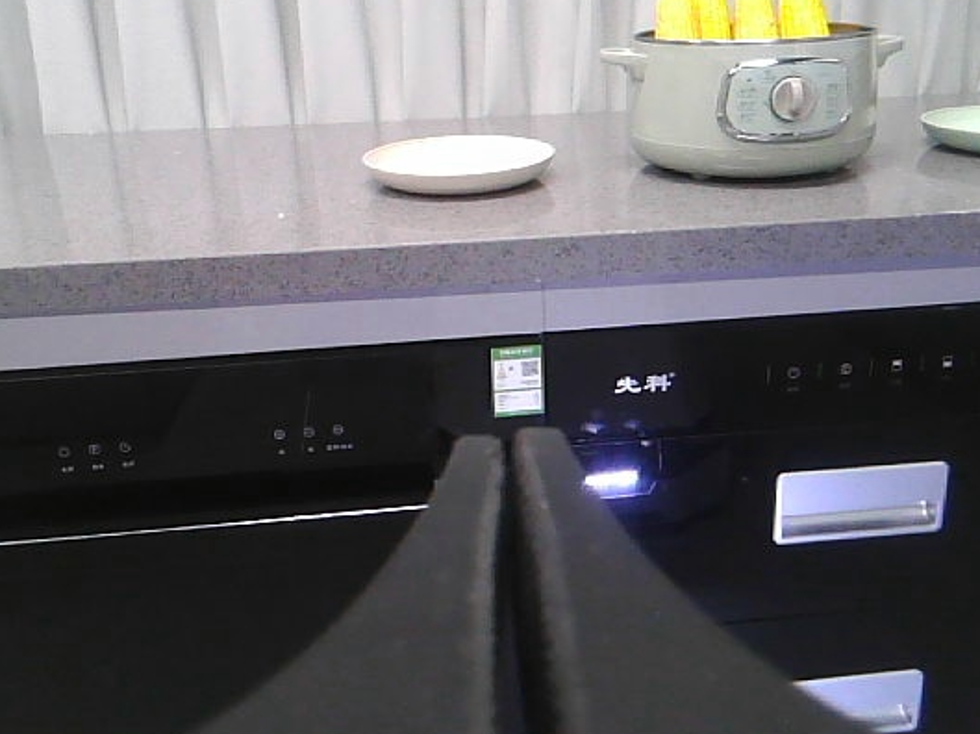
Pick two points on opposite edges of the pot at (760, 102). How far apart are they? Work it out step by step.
Actual size ≈ 23.0 cm
Endpoints: (630, 107), (875, 98)
Size in the image = √((875 − 630)² + (107 − 98)²) = 245 px
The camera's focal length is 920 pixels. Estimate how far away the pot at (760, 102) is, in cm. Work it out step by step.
Depth = focal length × actual size / size in the image = 920 × 23.0 / 245 = 86.4 cm
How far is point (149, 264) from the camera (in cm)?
72.6
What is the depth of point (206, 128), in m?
1.34
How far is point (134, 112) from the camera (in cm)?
131.6
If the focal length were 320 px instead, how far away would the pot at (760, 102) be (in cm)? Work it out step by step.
Depth = focal length × actual size / size in the image = 320 × 23.0 / 245 = 30.0 cm
